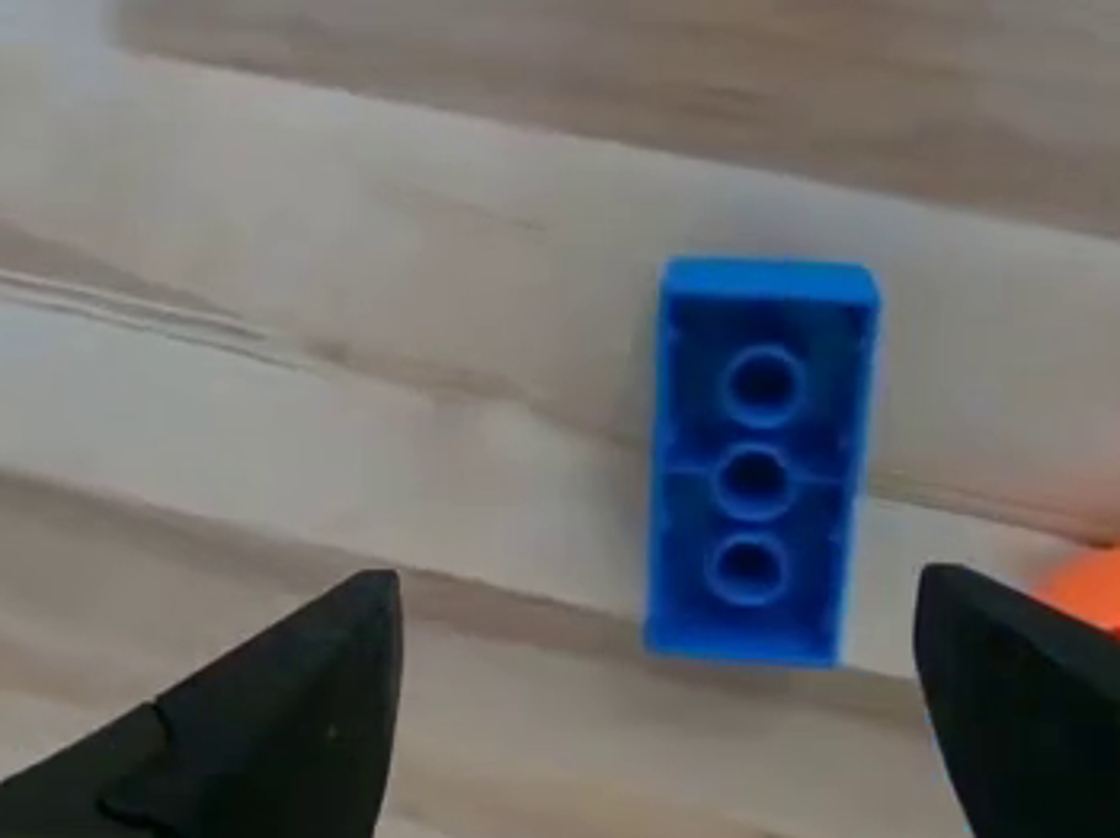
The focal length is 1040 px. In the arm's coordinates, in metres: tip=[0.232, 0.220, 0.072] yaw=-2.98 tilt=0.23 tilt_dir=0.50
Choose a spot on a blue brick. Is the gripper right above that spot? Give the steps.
Blue brick: pixel (756, 503)
Where the gripper would land: (719, 398)
Error right in the picture ≈ 0.007 m
Error up in the picture ≈ -0.017 m
Picture right, in the arm's axes = (cos(yaw), sin(yaw)) = (cos(-2.98), sin(-2.98)) = (-0.987, -0.161)
Picture up, in the arm's axes = (-sin(yaw), cos(yaw)) = (0.161, -0.987)
Move = error right · picture right + error up · picture up = 0.007 · (-0.987, -0.161) + (-0.017) · (0.161, -0.987) = (-0.010, 0.016) m
Goal = tip + move = (0.232, 0.220) + (-0.010, 0.016) = (0.222, 0.236) m
Distance to move = √((-0.010)² + 0.016²) = 0.019 m
Lined up (within 0.02 m)? 0.019 < 0.02, so yes
